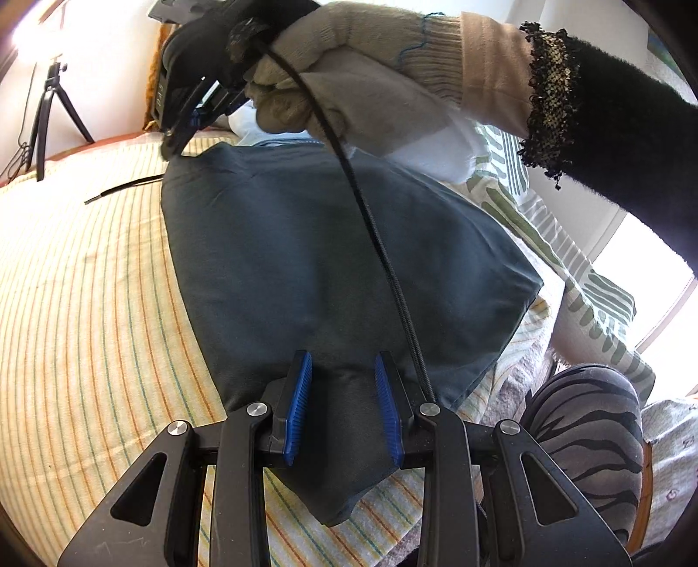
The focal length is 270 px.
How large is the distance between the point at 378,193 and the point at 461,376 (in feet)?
0.464

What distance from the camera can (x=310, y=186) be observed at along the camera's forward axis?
0.189 m

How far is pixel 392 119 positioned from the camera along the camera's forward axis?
0.087 metres

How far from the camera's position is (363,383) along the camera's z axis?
0.373ft

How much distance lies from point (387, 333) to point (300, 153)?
0.190m

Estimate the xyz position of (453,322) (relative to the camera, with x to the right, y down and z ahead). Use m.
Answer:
(0.061, 0.019, 0.142)

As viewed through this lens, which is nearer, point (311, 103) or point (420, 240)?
point (311, 103)

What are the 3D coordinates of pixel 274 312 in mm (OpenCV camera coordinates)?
(-34, 12, 125)

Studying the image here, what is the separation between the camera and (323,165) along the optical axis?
210mm

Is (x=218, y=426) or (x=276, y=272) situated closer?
(x=218, y=426)

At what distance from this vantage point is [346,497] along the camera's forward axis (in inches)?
3.12

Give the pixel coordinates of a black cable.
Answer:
(380,244)

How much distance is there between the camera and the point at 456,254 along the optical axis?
0.171 meters

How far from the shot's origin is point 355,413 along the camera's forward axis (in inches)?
4.09

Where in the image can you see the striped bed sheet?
(87, 305)

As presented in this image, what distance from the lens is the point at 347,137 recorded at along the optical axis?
99mm

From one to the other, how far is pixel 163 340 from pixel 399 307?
0.415 feet

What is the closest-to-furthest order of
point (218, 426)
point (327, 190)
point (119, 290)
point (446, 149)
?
point (218, 426) → point (446, 149) → point (119, 290) → point (327, 190)

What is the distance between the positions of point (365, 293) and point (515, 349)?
0.142 meters
